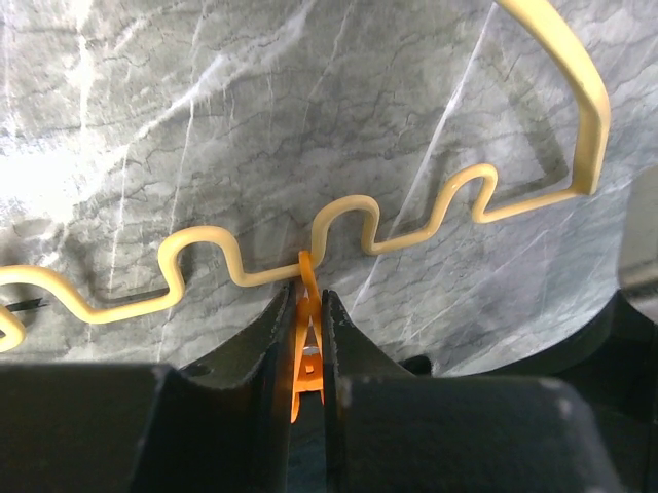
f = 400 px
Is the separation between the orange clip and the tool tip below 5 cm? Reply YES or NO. YES.
